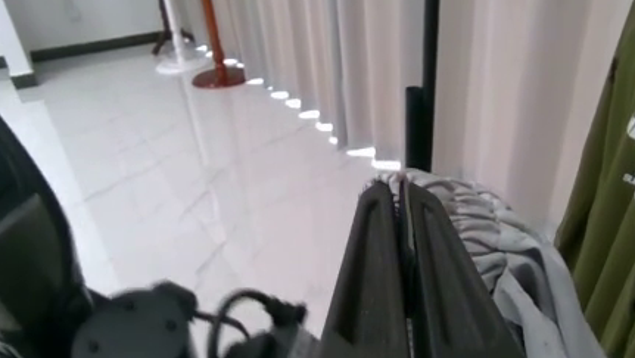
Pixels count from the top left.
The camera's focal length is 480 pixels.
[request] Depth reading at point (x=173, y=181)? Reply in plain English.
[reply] 6.9 feet or so.
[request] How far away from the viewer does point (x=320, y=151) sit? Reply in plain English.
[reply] Estimated at 7.2 feet.
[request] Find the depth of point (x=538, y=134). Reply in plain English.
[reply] It's 4.4 feet away.
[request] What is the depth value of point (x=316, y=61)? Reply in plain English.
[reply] The depth is 7.7 feet.
